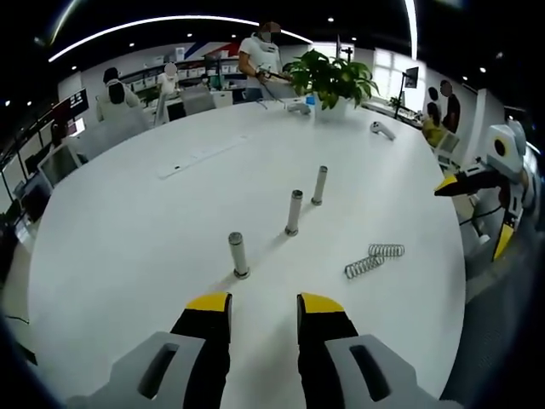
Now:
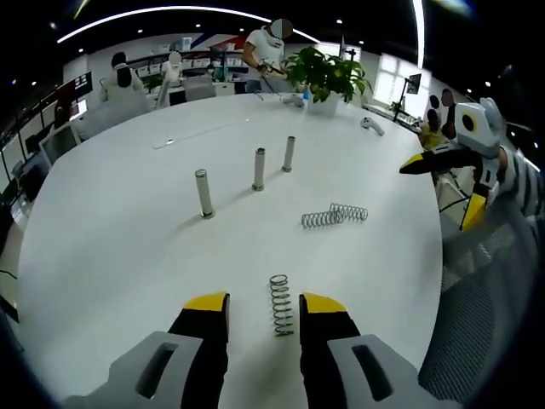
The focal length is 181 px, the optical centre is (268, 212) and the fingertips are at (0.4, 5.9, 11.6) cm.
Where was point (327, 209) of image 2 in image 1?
[366, 252]
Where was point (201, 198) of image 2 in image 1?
[235, 262]
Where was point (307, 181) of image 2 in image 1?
[340, 215]
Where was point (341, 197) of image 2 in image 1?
[375, 231]
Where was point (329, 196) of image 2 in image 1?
[363, 229]
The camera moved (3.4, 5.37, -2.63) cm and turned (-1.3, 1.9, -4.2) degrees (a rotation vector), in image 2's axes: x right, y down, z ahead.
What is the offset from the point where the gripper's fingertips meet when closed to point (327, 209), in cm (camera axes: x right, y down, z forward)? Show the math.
Same point in image 1: (366, 252)
Lens distortion: too large to triangulate
Estimated depth ≈ 23.1 cm
Right of the camera ≈ 7.8 cm
Down from the camera ≈ -0.4 cm
From the fingertips = (right, down, depth) - fingertips = (7.8, -0.4, 23.1) - (0.4, 5.9, 11.6) = (7.4, -6.3, 11.5) cm
If I closed now, would that point be between the fingertips? no
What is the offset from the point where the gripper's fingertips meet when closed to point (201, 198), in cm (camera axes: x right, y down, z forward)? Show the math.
Same point in image 1: (235, 262)
Lens distortion: small
Without the rotation = (235, 262) rotated by (1.3, -1.9, 4.2) degrees = (226, 255)
Shift in y = 255 - 198 = 57 px
Pixels from centre = 255 - 212 = 43 px
Depth = (focal length × move down - pixels from centre × move ahead) / shift = (181 × 5.37 - 43 × (-2.63)) / 57 = (971.97 - (-113.09)) / 57 = 1085.06 / 57 = 19.0 cm
Right of the camera ≈ -7.4 cm
Down from the camera ≈ -1.4 cm
From the fingertips = (right, down, depth) - fingertips = (-7.4, -1.4, 19.0) - (0.4, 5.9, 11.6) = (-7.8, -7.3, 7.4) cm
If I closed now, would that point be between the fingertips? no
